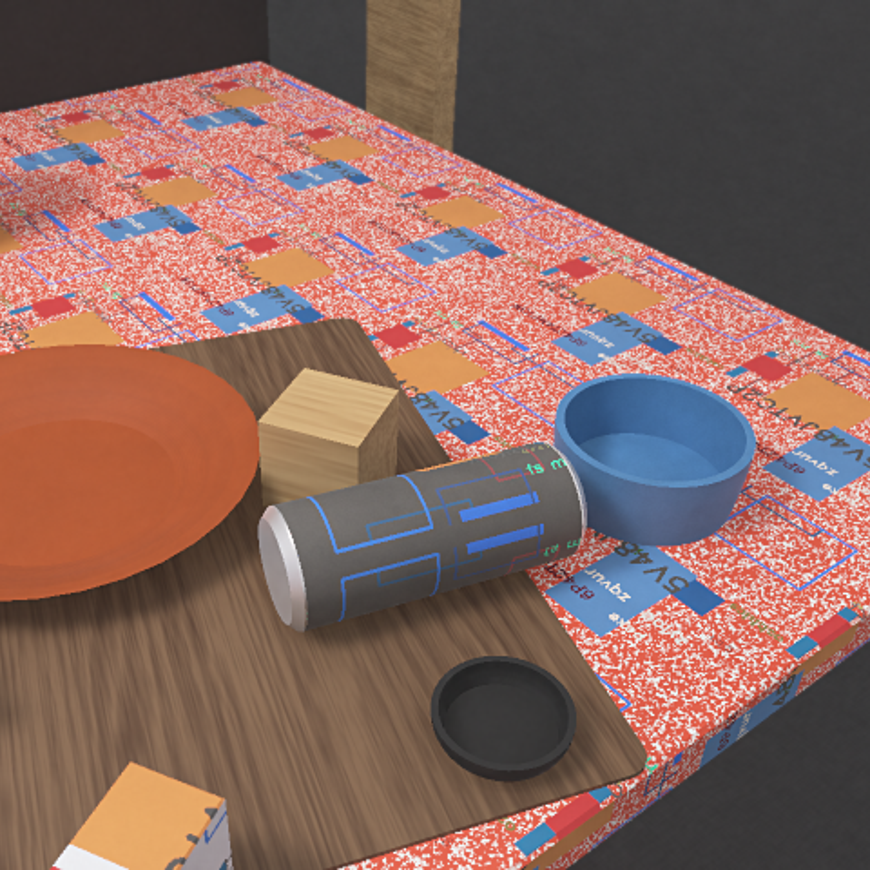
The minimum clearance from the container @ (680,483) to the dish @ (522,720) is 0.103 metres.
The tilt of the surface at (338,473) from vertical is 0°.
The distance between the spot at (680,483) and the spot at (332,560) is 0.165 metres.
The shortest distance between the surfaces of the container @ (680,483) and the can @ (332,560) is 0.016 metres.
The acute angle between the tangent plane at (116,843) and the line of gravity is 90°.
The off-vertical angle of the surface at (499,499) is 56°.
